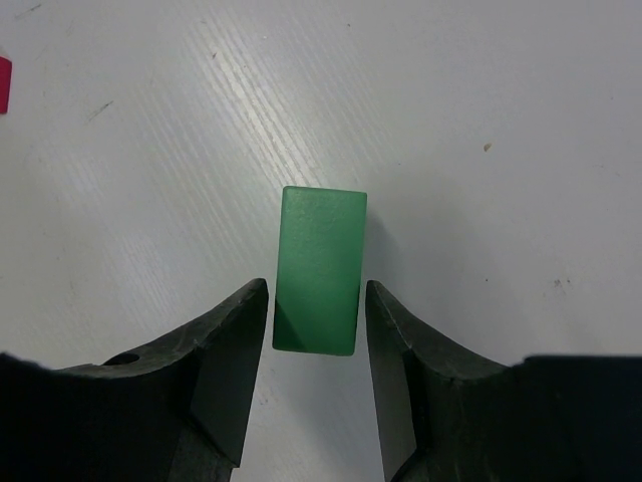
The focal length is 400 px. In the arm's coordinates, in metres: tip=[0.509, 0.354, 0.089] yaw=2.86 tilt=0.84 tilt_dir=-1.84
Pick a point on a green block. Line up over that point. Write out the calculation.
Green block: at (322, 220)
Where the gripper would land: (314, 288)
Error right in the image ≈ 0.004 m
Error up in the image ≈ 0.026 m
Image right, in the arm's axes = (cos(yaw), sin(yaw)) = (cos(2.86), sin(2.86)) = (-0.961, 0.278)
Image up, in the arm's axes = (-sin(yaw), cos(yaw)) = (-0.278, -0.961)
Move = error right × image right + error up × image up = 0.004 × (-0.961, 0.278) + 0.026 × (-0.278, -0.961) = (-0.011, -0.024) m
Target = tip + move = (0.509, 0.354) + (-0.011, -0.024) = (0.498, 0.330) m
Length of the move = √((-0.011)² + (-0.024)²) = 0.026 m
Already lined up (within 0.02 m)? 0.026 ≥ 0.02, so no
